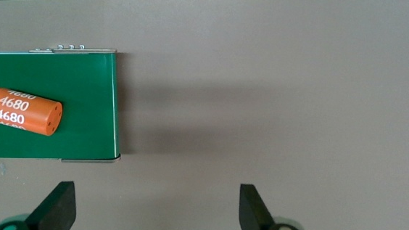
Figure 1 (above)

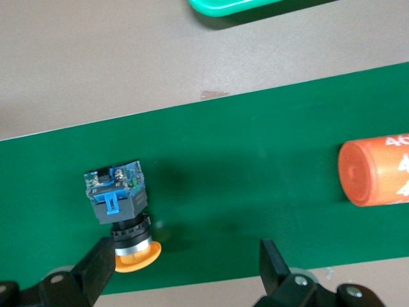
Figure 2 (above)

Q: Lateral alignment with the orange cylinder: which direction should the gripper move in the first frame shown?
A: Left.
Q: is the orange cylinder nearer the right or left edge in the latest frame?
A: Right.
